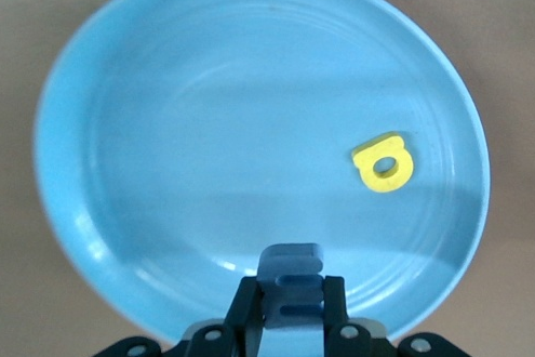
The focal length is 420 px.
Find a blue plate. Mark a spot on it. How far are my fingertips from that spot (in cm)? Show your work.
Where the fingertips would meet: at (292, 300), depth ≈ 16.4 cm
Blue plate: at (133, 148), depth ≈ 19.9 cm
Ahead = object depth - fingertip depth = 19.9 - 16.4 = 3.5 cm
Right of the fingertips ≈ -7.8 cm
Down from the fingertips ≈ -5.9 cm
Distance = √(ahead² + right² + down²) = √(3.5² + (-7.8)² + (-5.9)²) = 10.4 cm
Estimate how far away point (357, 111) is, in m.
0.188
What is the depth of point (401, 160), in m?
0.189
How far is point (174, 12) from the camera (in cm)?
16.8
